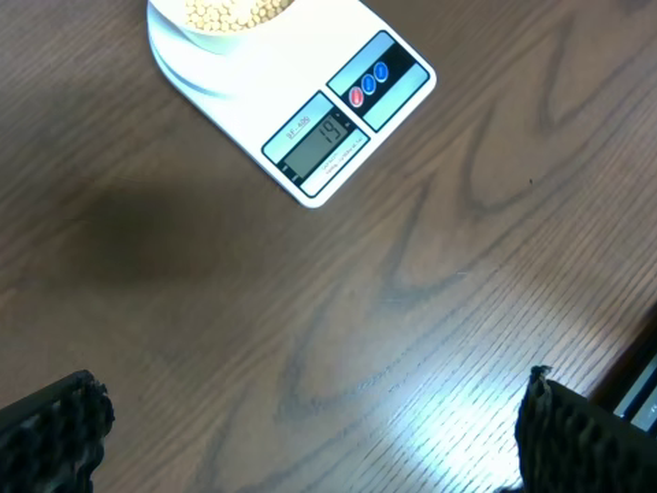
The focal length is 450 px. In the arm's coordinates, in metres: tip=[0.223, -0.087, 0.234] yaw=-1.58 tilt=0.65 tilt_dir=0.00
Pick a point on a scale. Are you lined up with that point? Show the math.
Scale: pixel (315, 89)
Where the gripper would land, going straight down: (316, 353)
Offset right in the image ≈ -0.003 m
Offset up in the image ≈ 0.199 m
Image right, in the arm's axes = (cos(yaw), sin(yaw)) = (cos(-1.58), sin(-1.58)) = (-0.009, -1.000)
Image up, in the arm's axes = (-sin(yaw), cos(yaw)) = (1.000, -0.009)
Move = offset right * image right + offset up * image up = -0.003 * (-0.009, -1.000) + 0.199 * (1.000, -0.009) = (0.199, 0.001) m
Target = tip + move = (0.223, -0.087) + (0.199, 0.001) = (0.422, -0.086) m
Distance to move = sqrt(0.199^2 + 0.001^2) = 0.199 m
Lined up (within 0.02 m)? 0.199 >= 0.02, so no
